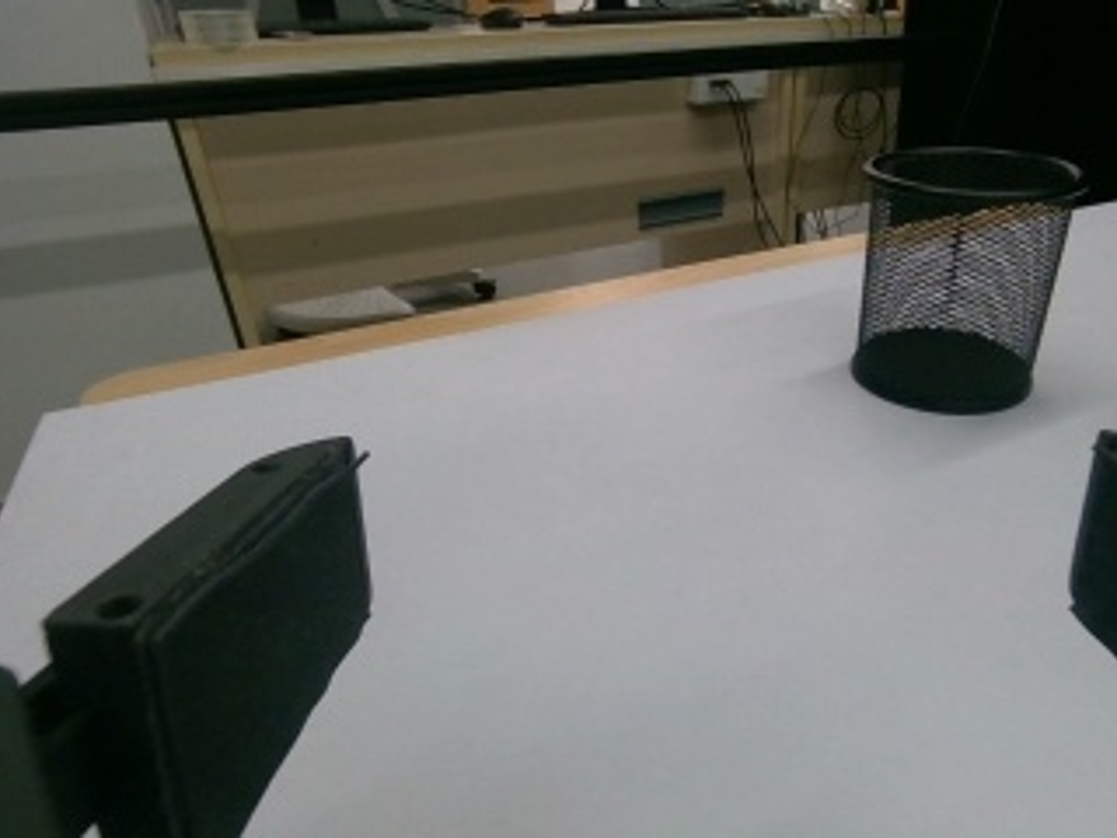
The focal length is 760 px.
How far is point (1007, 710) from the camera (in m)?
0.20
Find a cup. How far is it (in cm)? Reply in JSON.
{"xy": [965, 277], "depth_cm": 30.8}
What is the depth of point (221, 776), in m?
0.06
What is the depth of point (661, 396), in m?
0.36
